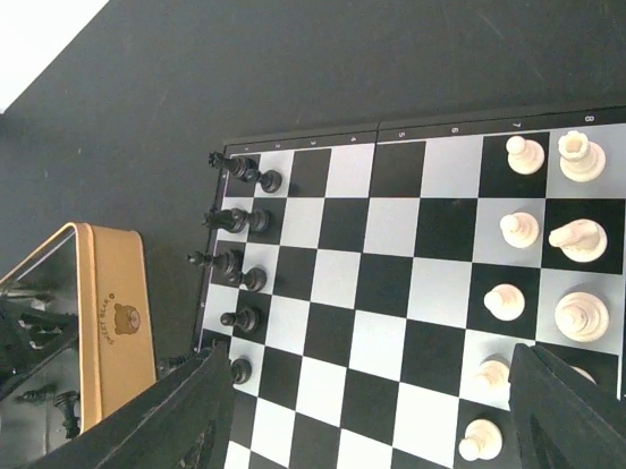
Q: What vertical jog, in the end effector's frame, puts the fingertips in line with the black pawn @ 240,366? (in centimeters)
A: Move 13.4 centimeters down.
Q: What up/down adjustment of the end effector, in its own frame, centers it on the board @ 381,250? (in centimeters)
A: You'd move 5.0 centimeters down.
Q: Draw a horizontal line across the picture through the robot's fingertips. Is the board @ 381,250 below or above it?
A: In the picture, the board @ 381,250 is above the robot's fingertips.
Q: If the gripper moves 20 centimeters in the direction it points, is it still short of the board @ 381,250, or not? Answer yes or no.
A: no
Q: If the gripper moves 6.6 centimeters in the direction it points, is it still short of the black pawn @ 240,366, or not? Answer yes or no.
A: yes
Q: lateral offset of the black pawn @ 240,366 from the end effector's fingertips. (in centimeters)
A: 7.9 centimeters left or so.
